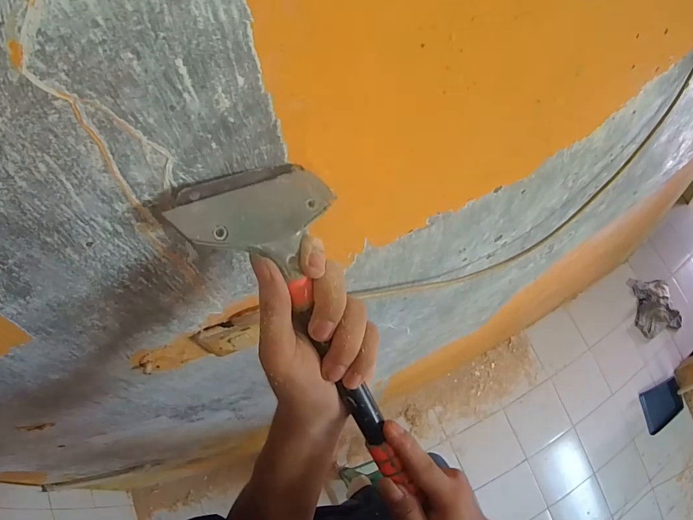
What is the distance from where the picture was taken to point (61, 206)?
185mm

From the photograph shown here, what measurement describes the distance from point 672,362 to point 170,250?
320.6cm

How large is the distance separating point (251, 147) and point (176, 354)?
0.304 m

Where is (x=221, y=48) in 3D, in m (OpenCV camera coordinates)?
(-0.056, -0.097, 0.161)

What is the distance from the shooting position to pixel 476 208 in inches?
18.13

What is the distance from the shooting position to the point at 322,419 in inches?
10.46

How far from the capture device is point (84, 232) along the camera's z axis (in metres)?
0.211

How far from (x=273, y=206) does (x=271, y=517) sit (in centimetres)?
26.5

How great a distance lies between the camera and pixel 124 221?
22.1 cm

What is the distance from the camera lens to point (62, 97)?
0.448 feet

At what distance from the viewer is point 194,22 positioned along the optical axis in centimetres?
14.3

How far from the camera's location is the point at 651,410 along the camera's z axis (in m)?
1.950

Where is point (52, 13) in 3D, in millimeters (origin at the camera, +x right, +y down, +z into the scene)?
(-112, -95, 104)

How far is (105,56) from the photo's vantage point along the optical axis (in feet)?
0.438

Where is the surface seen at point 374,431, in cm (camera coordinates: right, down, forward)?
(2.2, 12.1, 26.7)
